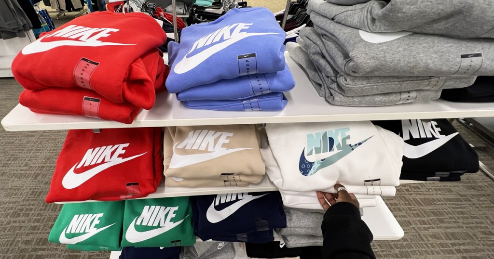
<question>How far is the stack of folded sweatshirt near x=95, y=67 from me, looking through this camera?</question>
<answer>61 cm</answer>
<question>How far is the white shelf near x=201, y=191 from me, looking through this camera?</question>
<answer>86 cm</answer>
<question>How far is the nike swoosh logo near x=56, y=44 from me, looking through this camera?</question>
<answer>66 cm</answer>
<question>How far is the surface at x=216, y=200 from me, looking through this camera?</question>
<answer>95 cm</answer>
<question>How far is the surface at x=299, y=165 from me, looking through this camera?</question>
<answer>81 cm</answer>
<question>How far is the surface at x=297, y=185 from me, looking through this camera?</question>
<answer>81 cm</answer>
